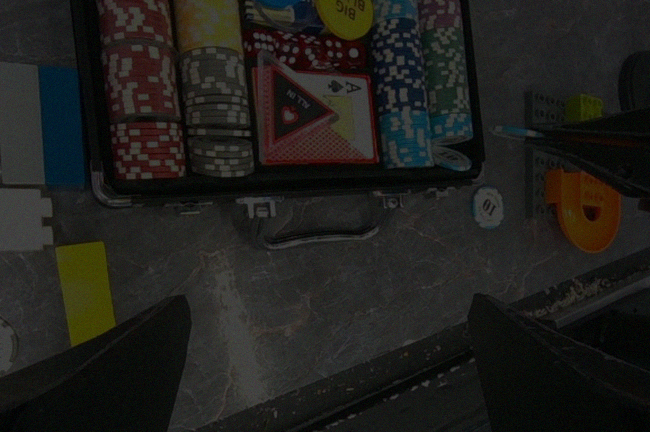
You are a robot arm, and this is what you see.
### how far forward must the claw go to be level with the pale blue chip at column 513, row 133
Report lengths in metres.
0.186

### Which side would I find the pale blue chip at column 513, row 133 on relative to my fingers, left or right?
right

